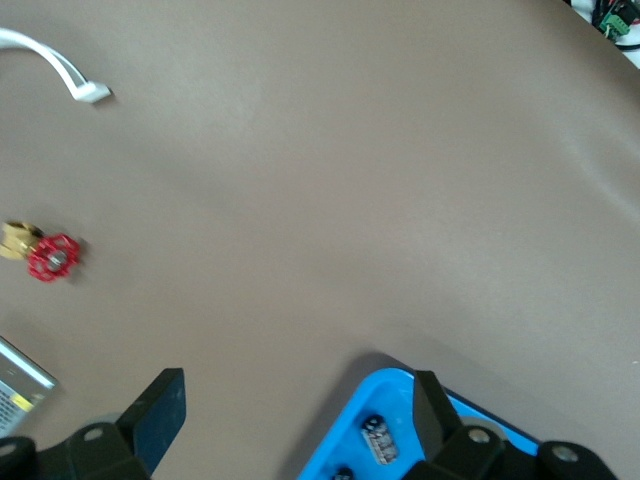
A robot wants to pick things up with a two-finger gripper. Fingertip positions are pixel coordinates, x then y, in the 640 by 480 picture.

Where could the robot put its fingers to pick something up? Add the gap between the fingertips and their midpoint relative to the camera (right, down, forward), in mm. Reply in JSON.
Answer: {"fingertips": [[46, 286], [76, 223]], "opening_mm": 77, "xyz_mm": [-275, 12, 404]}

